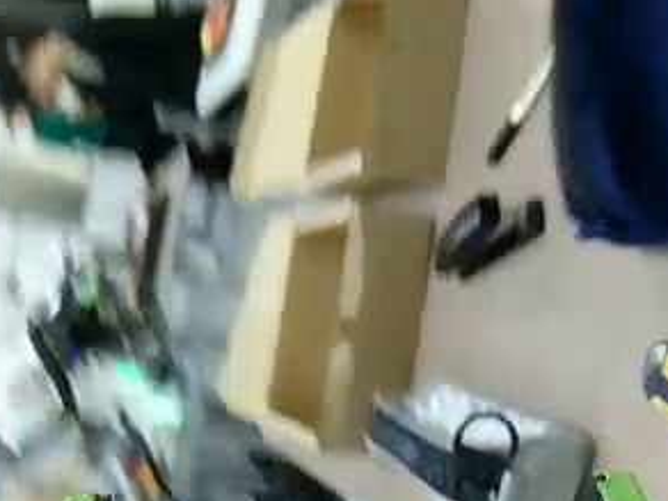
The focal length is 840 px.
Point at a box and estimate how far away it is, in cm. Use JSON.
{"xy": [303, 360], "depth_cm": 94.2}
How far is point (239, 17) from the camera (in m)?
2.059
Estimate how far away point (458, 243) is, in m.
0.650
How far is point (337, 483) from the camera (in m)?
0.915
